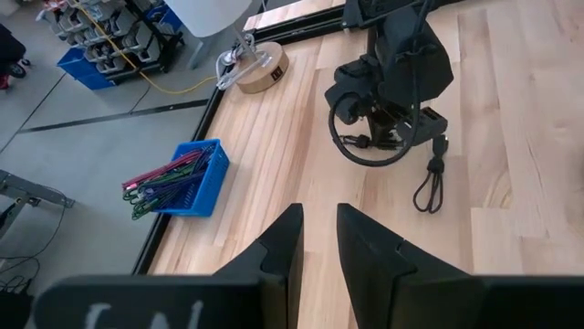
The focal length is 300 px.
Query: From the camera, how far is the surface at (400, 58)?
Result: approximately 10.9 inches
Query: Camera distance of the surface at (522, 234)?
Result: approximately 13.3 inches
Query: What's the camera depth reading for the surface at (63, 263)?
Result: approximately 84.3 inches
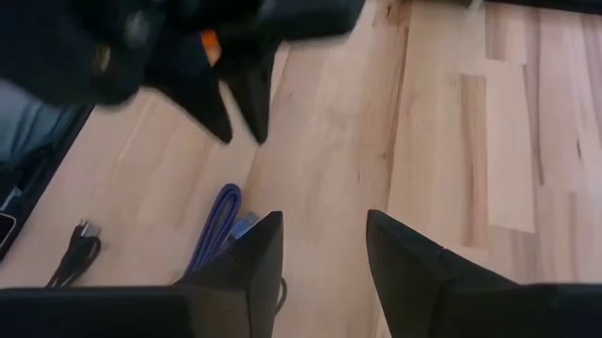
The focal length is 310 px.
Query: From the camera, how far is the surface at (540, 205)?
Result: approximately 11.3 inches
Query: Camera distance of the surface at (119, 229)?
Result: approximately 11.3 inches
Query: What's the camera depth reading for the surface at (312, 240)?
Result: approximately 11.0 inches
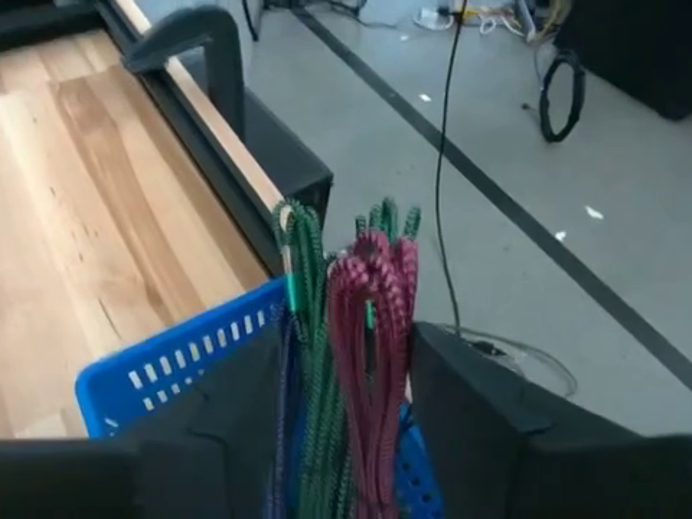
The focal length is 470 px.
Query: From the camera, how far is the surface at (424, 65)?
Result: approximately 74.8 inches
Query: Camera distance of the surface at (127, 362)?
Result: approximately 7.2 inches
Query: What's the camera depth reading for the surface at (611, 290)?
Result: approximately 54.2 inches
